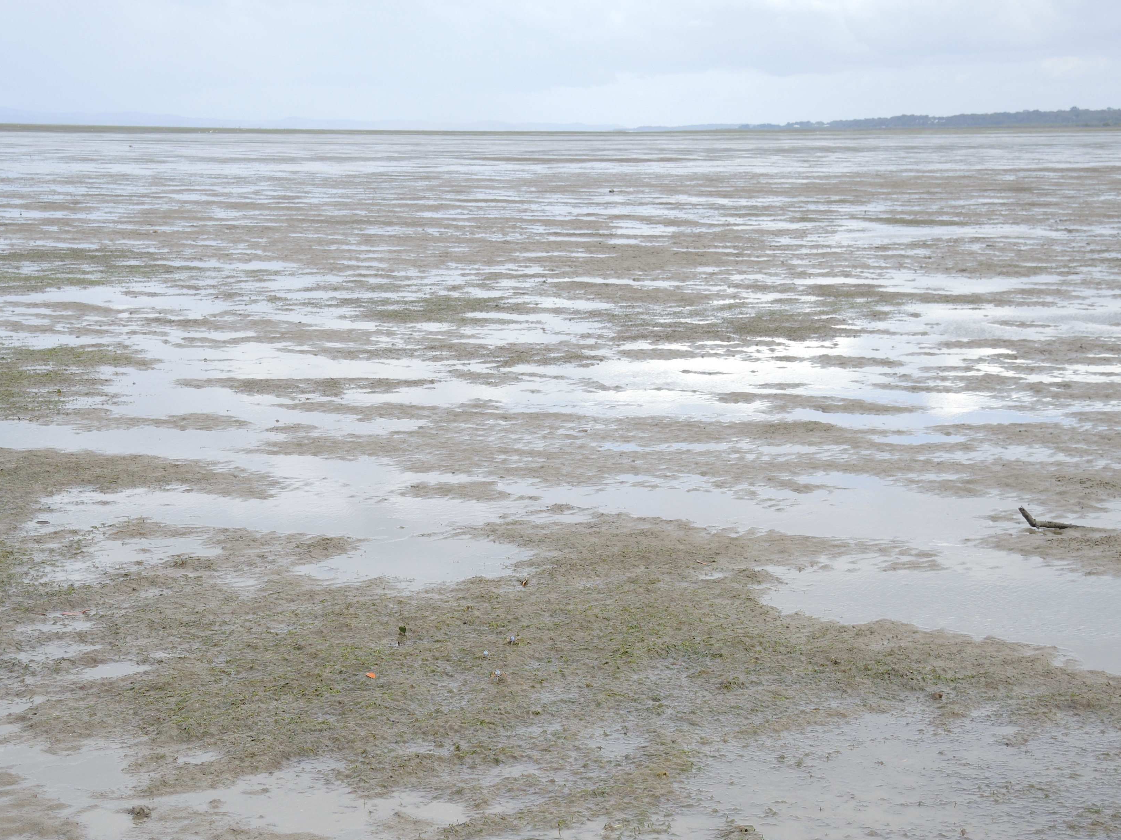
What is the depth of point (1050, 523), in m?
9.165
